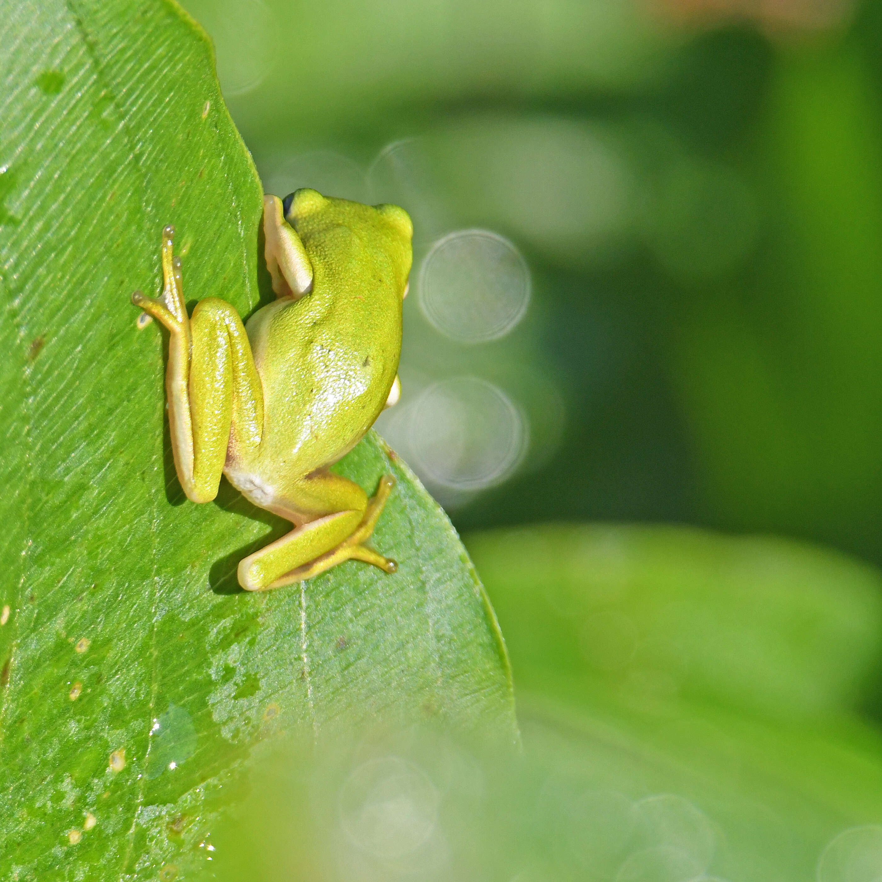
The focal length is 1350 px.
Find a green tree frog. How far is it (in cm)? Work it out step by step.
Location: (294, 379)
Edges: (262, 587), (318, 196)
Span in pixels = √((318 - 262)² + (587 - 196)²) = 395 px
Real span ≈ 3.6 cm
Distance = focal length × real span / span in pixels = 1350 × 3.6 / 395 = 12.3 cm
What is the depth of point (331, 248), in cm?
13.2
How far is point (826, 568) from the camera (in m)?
0.151
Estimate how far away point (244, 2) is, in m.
0.172
